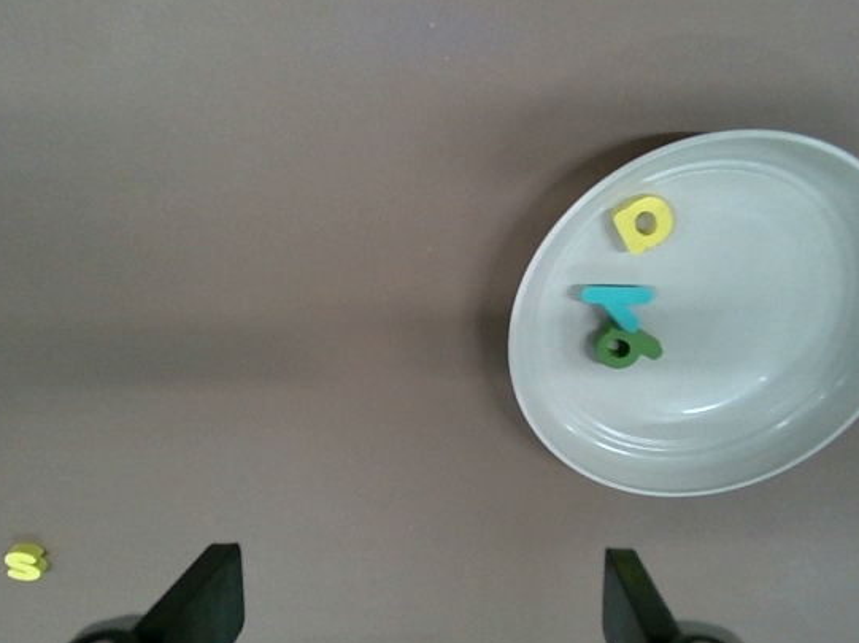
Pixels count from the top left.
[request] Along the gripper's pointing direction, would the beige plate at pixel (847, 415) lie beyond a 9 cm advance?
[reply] Yes
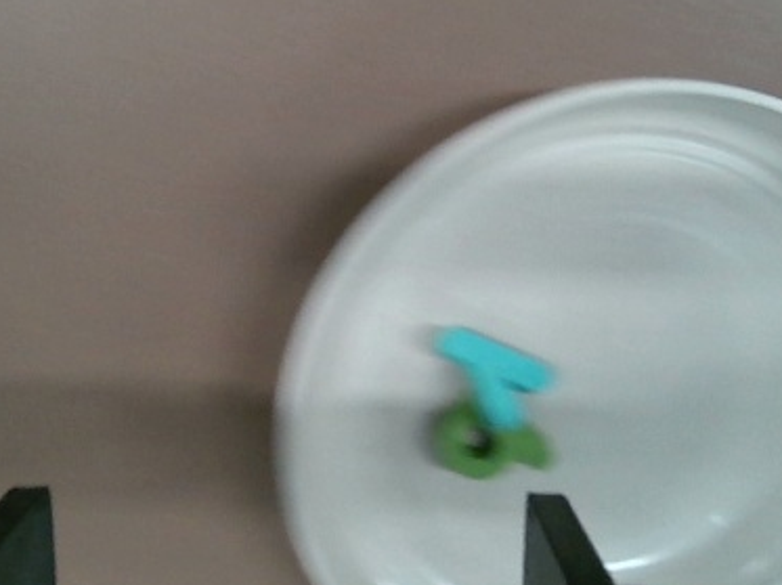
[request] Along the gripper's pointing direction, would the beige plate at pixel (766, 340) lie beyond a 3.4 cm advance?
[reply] Yes
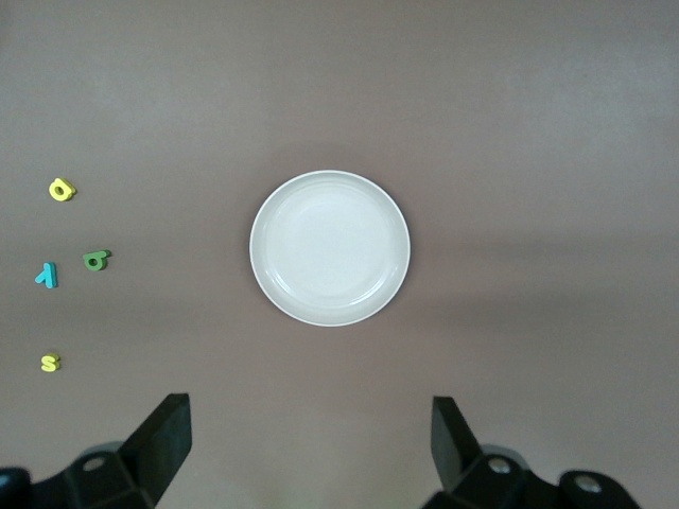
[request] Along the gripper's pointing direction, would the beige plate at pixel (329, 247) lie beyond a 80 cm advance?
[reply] No
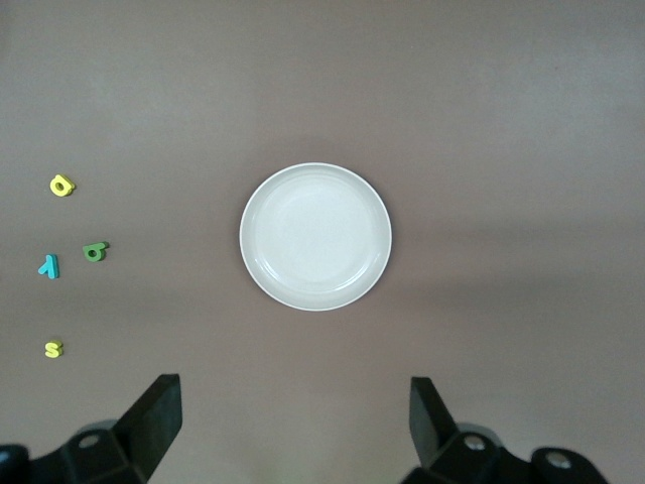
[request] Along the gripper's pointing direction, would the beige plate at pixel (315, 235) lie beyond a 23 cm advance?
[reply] Yes
